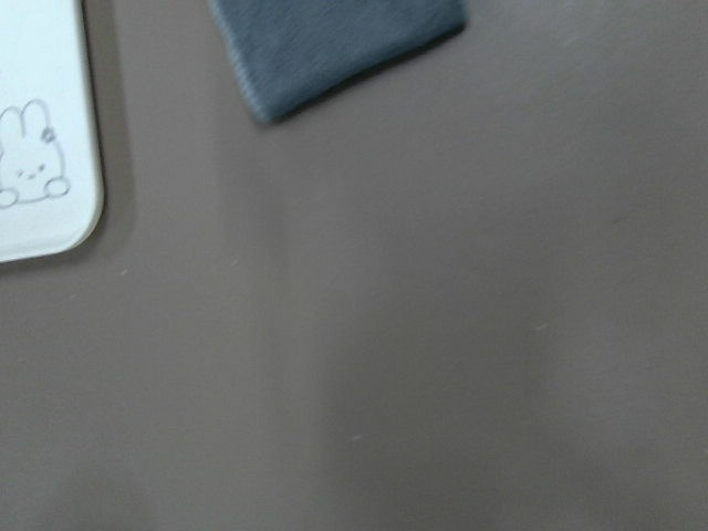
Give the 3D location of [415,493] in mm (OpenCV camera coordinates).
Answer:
(32, 124, 276)

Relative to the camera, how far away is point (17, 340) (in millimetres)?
338

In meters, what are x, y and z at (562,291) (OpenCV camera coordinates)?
(0.103, 0.014, 0.254)

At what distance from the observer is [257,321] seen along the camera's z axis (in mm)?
294

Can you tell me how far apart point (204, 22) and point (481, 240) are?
201 millimetres

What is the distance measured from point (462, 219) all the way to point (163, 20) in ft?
0.69

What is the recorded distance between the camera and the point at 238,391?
0.30 meters

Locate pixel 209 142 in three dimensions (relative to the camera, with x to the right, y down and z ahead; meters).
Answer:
(-0.085, -0.071, 0.297)

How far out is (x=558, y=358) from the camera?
0.26m

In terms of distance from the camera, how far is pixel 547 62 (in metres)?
0.25

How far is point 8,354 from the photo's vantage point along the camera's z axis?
34.0 centimetres

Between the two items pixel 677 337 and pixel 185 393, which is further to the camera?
pixel 185 393

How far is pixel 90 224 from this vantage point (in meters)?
0.32

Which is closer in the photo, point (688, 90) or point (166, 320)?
point (688, 90)

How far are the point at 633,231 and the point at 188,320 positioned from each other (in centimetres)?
24.5

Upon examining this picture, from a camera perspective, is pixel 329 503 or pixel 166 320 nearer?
pixel 329 503

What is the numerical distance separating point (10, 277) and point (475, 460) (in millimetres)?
313

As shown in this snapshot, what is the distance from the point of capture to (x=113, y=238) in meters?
0.32

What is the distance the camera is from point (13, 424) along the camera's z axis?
1.122 ft

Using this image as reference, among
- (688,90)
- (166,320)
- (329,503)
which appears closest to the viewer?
(688,90)

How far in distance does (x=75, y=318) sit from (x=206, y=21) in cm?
20.0

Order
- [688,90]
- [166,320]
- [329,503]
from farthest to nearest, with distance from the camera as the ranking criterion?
1. [166,320]
2. [329,503]
3. [688,90]

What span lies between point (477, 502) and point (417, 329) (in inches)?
3.78
